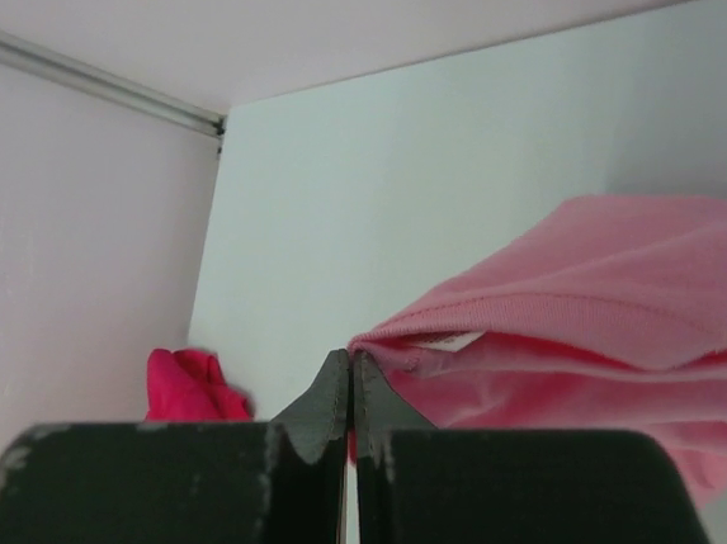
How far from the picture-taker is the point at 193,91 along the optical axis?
2.186ft

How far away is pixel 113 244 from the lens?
699 mm

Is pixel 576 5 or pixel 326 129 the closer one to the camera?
pixel 576 5

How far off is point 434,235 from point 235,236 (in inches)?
12.77

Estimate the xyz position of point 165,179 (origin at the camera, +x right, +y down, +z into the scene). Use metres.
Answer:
(-0.291, -0.139, 0.738)

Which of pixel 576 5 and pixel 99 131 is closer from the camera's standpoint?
pixel 576 5

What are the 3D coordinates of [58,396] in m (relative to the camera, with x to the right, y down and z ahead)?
(-0.418, 0.170, 0.677)

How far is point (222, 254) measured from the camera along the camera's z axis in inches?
27.03

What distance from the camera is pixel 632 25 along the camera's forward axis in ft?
1.111

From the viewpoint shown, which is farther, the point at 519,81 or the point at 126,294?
the point at 126,294

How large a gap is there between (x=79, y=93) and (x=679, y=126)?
66.8 cm

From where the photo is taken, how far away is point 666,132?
1.047ft

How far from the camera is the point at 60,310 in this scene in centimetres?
66.3

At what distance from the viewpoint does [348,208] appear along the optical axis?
518 millimetres

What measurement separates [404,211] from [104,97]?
1.503ft

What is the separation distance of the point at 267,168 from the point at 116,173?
0.753ft

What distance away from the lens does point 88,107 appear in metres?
0.650
